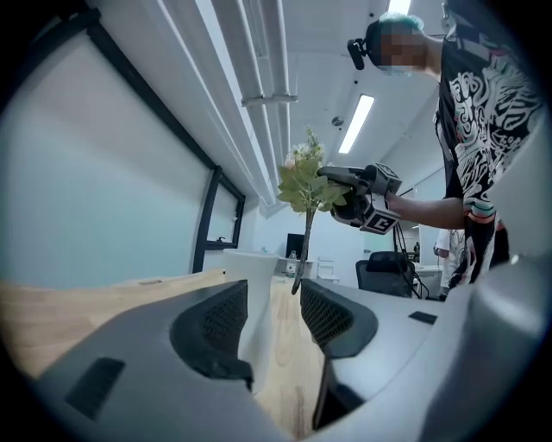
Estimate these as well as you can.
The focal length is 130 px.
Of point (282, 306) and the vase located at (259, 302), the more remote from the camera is point (282, 306).
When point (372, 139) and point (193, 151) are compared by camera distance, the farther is point (372, 139).
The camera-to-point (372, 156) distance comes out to 280.4cm.
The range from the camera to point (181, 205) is 101.1cm.
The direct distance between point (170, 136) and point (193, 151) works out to 28.3cm.
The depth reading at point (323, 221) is 311.0cm.
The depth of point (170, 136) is 75.6cm.
